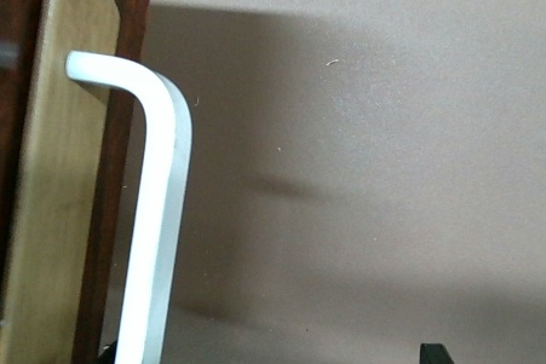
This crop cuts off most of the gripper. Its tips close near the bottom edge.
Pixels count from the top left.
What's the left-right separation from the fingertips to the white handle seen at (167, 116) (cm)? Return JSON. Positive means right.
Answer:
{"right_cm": -2.3}
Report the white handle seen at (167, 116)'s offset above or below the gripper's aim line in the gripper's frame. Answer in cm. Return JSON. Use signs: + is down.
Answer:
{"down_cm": -8.1}
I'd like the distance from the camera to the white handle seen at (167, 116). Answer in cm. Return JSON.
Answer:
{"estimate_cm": 10.7}
